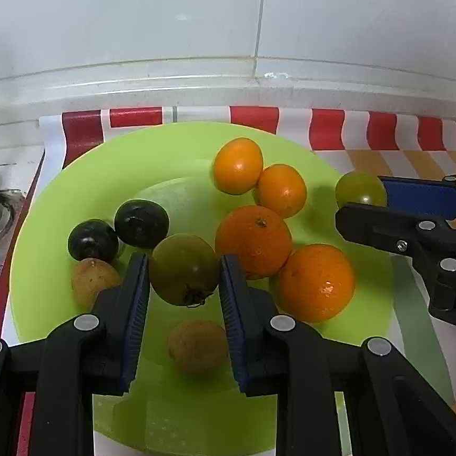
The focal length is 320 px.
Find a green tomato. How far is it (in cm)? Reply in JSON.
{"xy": [184, 269], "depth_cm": 11.3}
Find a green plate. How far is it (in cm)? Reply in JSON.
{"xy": [93, 192], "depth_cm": 20.3}
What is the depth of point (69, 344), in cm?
6.9
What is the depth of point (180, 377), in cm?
13.1
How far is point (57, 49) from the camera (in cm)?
22.2
